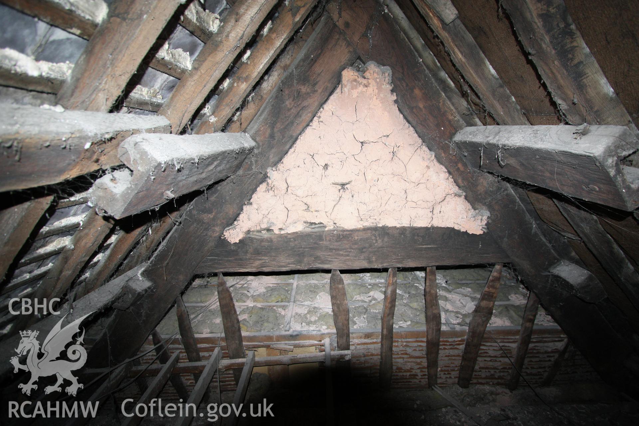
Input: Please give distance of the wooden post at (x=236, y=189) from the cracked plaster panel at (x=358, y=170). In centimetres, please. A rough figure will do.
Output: 82 centimetres.
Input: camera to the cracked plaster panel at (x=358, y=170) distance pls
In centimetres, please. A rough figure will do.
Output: 220 centimetres.
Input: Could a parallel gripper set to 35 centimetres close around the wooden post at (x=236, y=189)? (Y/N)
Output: Y.
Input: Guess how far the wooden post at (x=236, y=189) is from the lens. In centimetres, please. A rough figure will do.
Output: 213 centimetres.
